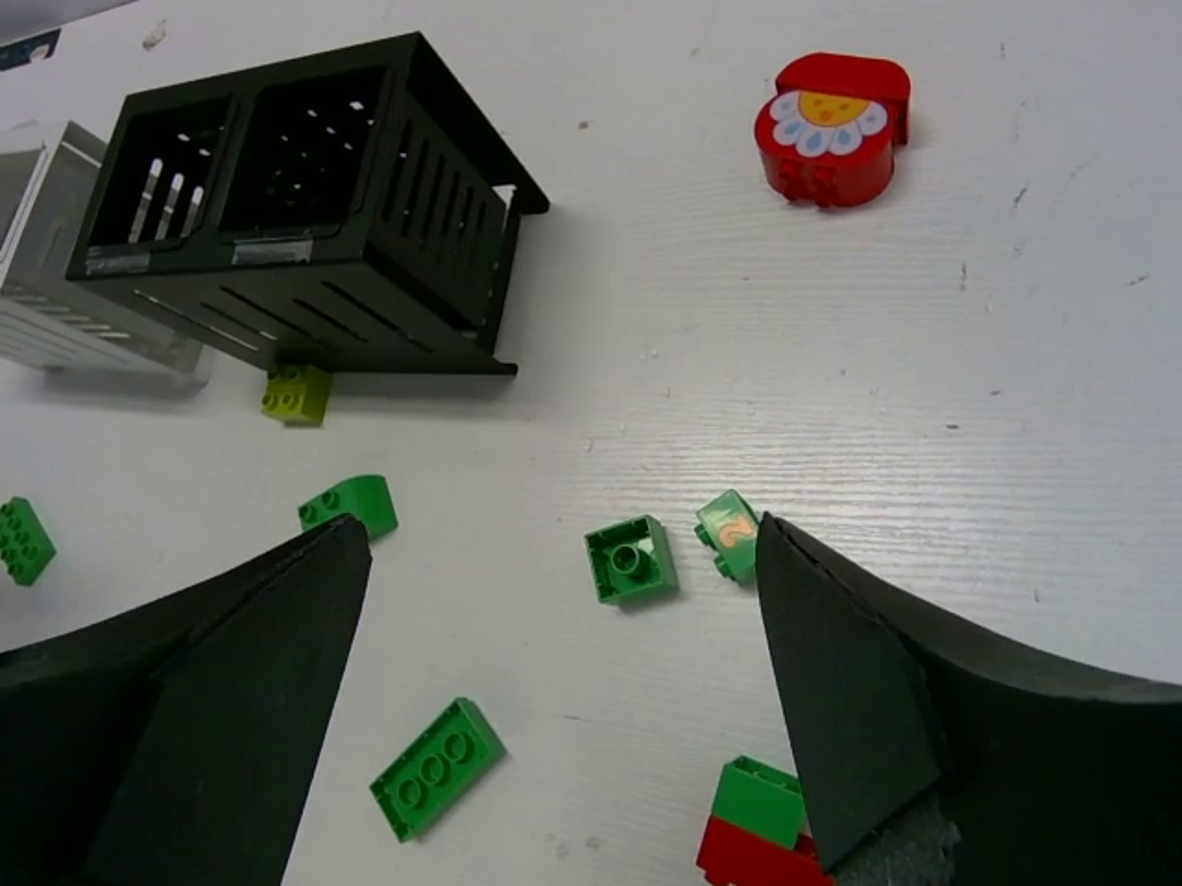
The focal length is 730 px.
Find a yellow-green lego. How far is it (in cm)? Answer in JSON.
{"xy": [298, 388], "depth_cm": 42.7}
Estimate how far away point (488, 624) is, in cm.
36.0
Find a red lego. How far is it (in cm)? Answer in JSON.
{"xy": [835, 120], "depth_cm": 32.6}
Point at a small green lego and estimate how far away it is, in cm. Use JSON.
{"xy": [457, 748], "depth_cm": 34.1}
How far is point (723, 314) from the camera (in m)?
0.36
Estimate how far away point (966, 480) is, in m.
0.30
